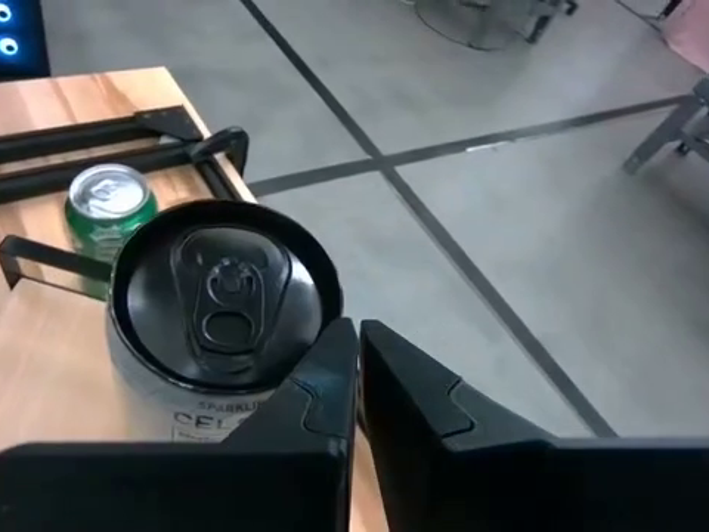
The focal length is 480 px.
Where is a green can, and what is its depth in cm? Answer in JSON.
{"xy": [111, 200], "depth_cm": 34.2}
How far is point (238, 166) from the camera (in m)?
0.587
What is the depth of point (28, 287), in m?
0.263
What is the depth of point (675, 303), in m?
1.902
